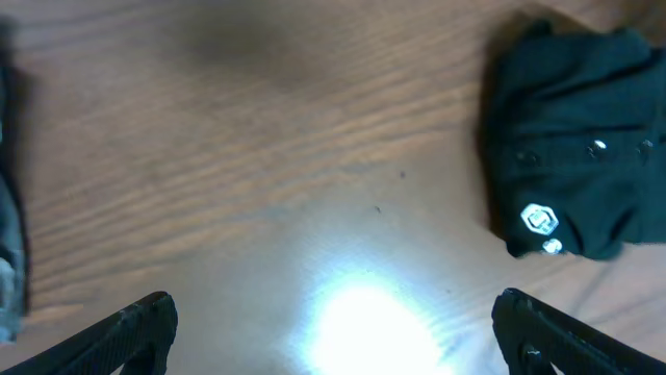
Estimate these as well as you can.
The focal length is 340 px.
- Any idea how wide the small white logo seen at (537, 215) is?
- about 2.6 centimeters
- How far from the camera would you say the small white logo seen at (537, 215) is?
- about 26.7 centimeters
